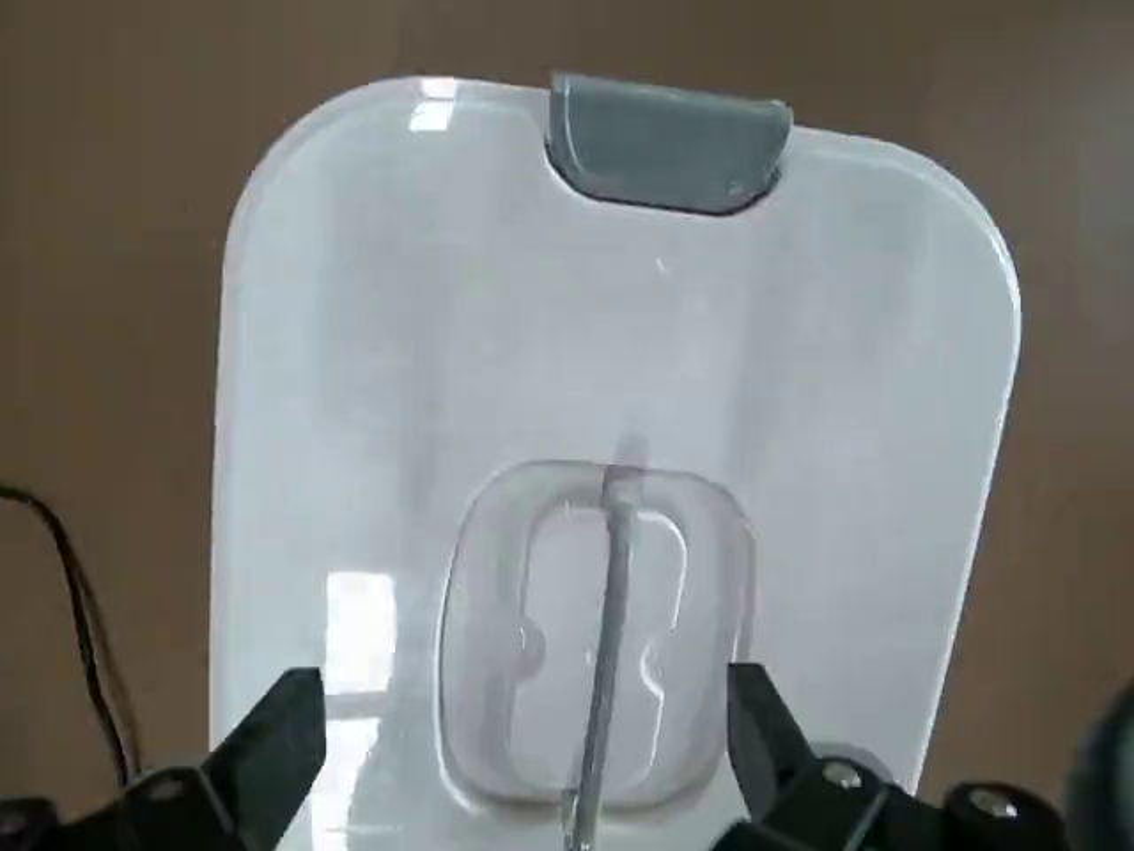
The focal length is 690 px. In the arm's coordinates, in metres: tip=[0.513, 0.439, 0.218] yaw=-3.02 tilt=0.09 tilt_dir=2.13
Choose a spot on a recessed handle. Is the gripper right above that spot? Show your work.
Recessed handle: pixel (606, 646)
Where the gripper would land: (534, 573)
Offset right in the picture: about 0.022 m
Offset up in the picture: about -0.026 m
Picture right, in the arm's axes = (cos(yaw), sin(yaw)) = (cos(-3.02), sin(-3.02)) = (-0.993, -0.121)
Picture up, in the arm's axes = (-sin(yaw), cos(yaw)) = (0.121, -0.993)
Move = offset right * picture right + offset up * picture up = 0.022 * (-0.993, -0.121) + (-0.026) * (0.121, -0.993) = (-0.025, 0.023) m
New position = tip + move = (0.513, 0.439) + (-0.025, 0.023) = (0.488, 0.462) m
Distance to move = sqrt((-0.025)^2 + 0.023^2) = 0.034 m
Lined up (within 0.02 m)? 0.034 >= 0.02, so no
